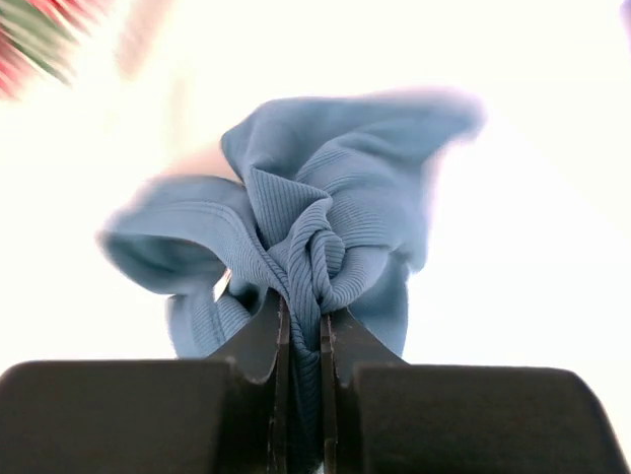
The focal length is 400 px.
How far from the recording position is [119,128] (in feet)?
0.982

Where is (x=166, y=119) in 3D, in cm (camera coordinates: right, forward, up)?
(-11.4, 30.2, 9.0)

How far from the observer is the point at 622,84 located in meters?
0.320

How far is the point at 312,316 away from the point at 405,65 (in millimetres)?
263

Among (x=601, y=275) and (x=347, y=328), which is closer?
(x=347, y=328)

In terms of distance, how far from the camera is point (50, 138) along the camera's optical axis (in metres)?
0.297

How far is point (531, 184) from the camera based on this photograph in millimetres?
318

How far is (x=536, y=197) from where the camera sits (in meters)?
0.319

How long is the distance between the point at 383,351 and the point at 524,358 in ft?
0.973

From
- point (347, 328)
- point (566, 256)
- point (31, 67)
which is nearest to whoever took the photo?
point (347, 328)

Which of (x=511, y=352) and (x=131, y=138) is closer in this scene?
(x=131, y=138)

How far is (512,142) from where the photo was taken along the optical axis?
316 mm

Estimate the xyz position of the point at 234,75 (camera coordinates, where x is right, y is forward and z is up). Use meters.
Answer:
(-0.062, 0.304, 0.124)

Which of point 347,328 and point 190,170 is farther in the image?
point 190,170

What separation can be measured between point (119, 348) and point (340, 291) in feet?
0.832

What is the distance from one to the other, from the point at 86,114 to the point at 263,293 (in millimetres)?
246

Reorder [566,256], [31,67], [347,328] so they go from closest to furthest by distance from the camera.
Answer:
[347,328] → [31,67] → [566,256]

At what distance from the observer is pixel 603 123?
320mm

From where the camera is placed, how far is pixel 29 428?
0.030 meters

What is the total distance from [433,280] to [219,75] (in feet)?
0.759

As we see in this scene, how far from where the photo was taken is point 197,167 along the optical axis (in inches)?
11.97

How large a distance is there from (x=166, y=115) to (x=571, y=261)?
0.344m

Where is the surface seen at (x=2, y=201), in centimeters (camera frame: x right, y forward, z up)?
(-23.8, 29.8, 2.7)
